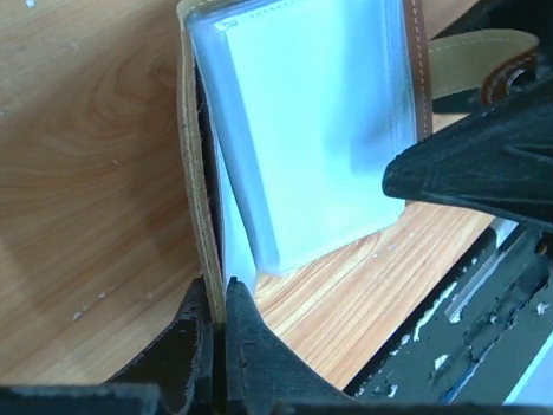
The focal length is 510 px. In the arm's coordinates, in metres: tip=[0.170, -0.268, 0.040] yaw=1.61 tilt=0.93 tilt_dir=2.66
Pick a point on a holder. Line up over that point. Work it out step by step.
Holder: at (306, 108)
Going straight down, the gripper lands at: (166, 270)
Error right in the image ≈ 0.025 m
Error up in the image ≈ 0.053 m
Image right, in the arm's axes = (cos(yaw), sin(yaw)) = (cos(1.61), sin(1.61)) = (-0.039, 0.999)
Image up, in the arm's axes = (-sin(yaw), cos(yaw)) = (-0.999, -0.039)
Move = error right × image right + error up × image up = 0.025 × (-0.039, 0.999) + 0.053 × (-0.999, -0.039) = (-0.054, 0.023) m
Goal = tip + move = (0.170, -0.268) + (-0.054, 0.023) = (0.116, -0.245) m
Length of the move = √((-0.054)² + 0.023²) = 0.059 m
Already lined up (within 0.02 m)? 0.059 ≥ 0.02, so no
